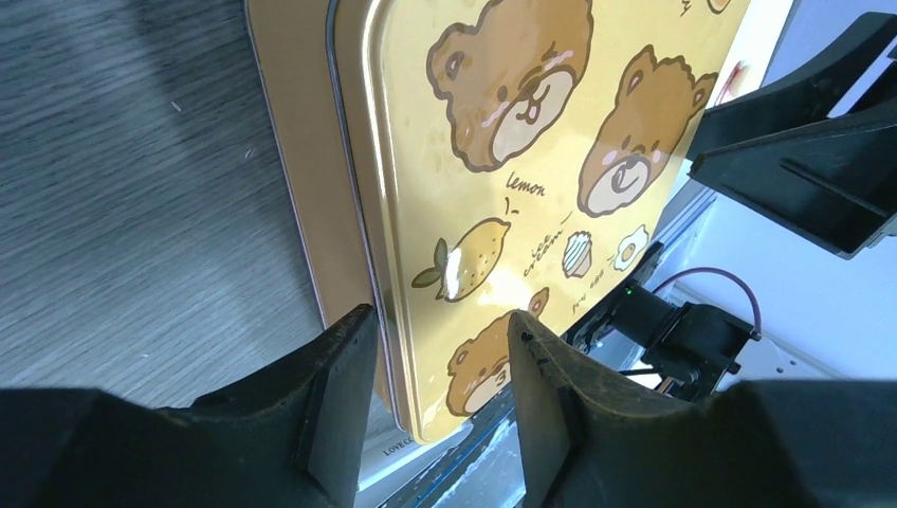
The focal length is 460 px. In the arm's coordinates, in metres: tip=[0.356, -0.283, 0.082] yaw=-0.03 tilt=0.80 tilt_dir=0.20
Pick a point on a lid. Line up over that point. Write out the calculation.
Lid: pixel (525, 103)
Spot straight below the gripper: (435, 308)
Gap right in the image ≈ 0.034 m
Gap up in the image ≈ 0.059 m
Image right, in the arm's axes = (cos(yaw), sin(yaw)) = (cos(-0.03), sin(-0.03)) = (1.000, -0.030)
Image up, in the arm's axes = (-sin(yaw), cos(yaw)) = (0.030, 1.000)
Move = gap right · image right + gap up · image up = 0.034 · (1.000, -0.030) + 0.059 · (0.030, 1.000) = (0.036, 0.058) m
Target = tip + move = (0.356, -0.283) + (0.036, 0.058) = (0.392, -0.225) m
Length of the move = √(0.036² + 0.058²) = 0.068 m
Lined up already (within 0.02 m)? 0.068 ≥ 0.02, so no
